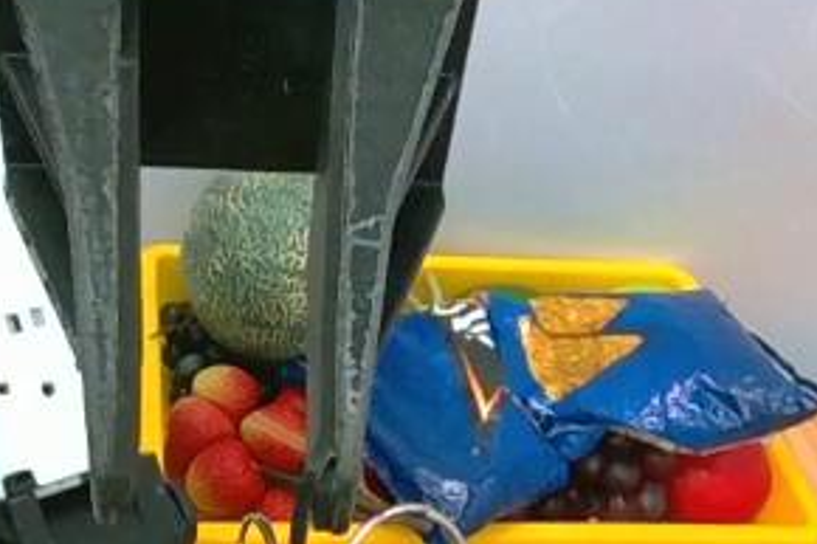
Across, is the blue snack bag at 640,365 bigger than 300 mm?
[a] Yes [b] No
b

